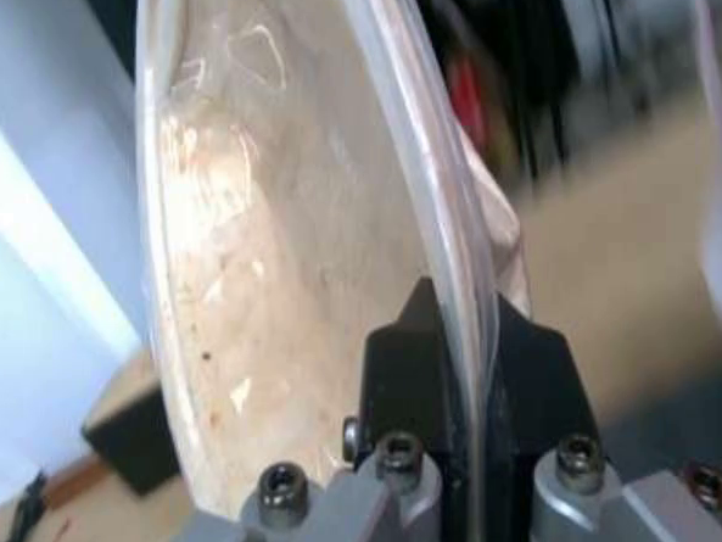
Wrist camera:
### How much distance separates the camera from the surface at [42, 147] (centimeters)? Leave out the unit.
64.0

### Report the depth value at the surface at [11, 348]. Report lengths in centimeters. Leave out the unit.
65.6

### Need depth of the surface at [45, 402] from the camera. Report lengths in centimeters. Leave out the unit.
67.9

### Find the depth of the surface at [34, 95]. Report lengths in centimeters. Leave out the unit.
64.8

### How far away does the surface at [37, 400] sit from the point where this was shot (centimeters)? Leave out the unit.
68.0

